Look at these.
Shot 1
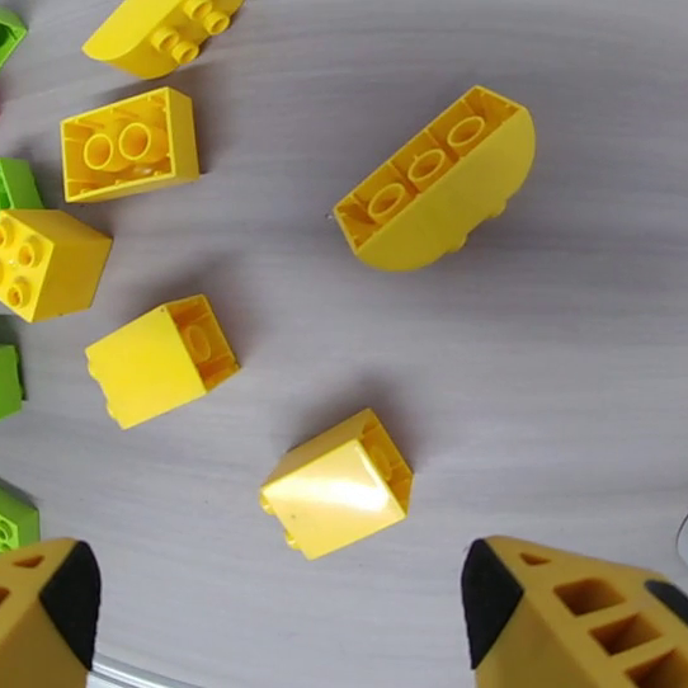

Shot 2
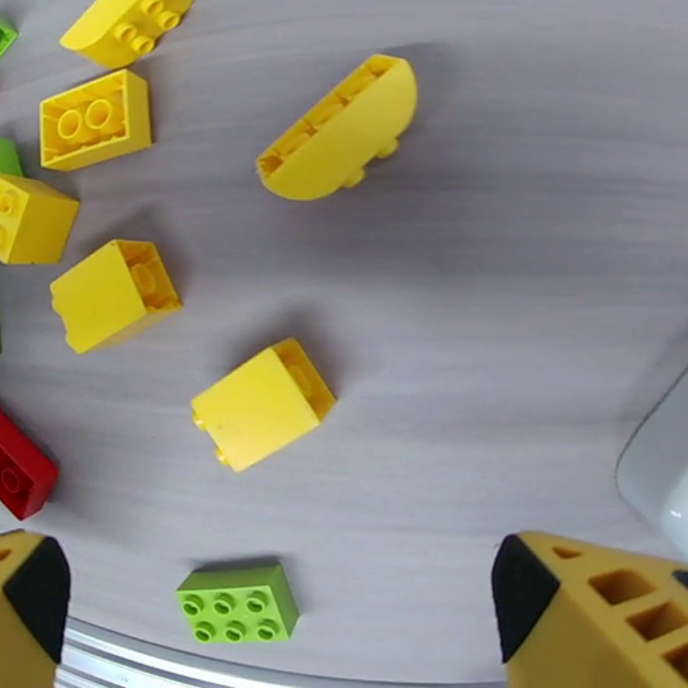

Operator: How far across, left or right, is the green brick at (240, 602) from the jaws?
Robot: Maybe 0.9 in left.
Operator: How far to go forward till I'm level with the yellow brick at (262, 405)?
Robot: About 3.6 in.
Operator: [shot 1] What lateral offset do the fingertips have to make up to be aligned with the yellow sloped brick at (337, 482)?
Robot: 0.5 in right, approximately.
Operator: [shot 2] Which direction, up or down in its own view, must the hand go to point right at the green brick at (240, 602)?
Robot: Needs to go down.
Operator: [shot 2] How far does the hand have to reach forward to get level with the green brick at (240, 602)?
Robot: Roughly 2.6 in ahead of the tips.
